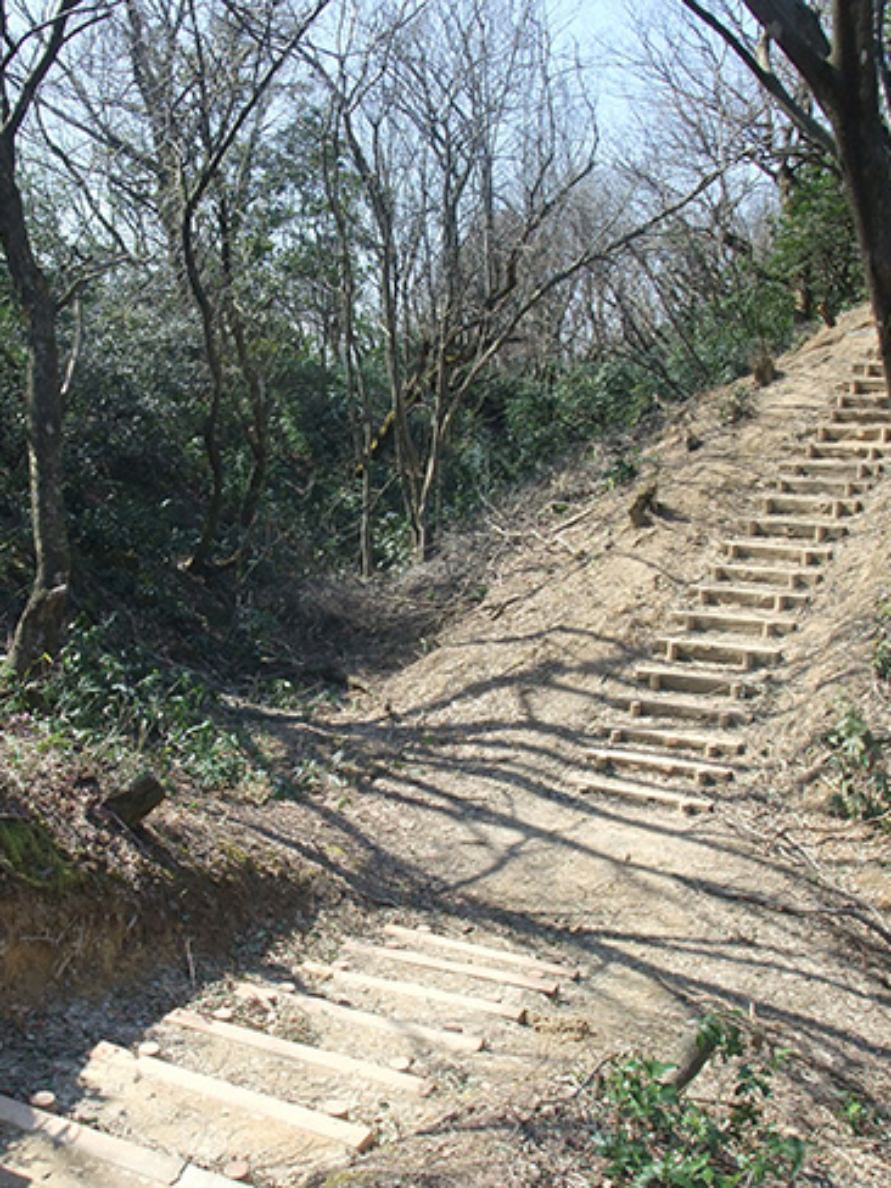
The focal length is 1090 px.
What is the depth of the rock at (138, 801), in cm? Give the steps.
Opposite edges: (155, 776), (115, 819)
True size ≈ 27.5 cm
Apparent size = √((155 - 115)² + (819 - 776)²) = 59 px
Depth = focal length · true size / apparent size = 1090 · 27.5 / 59 = 508.1 cm
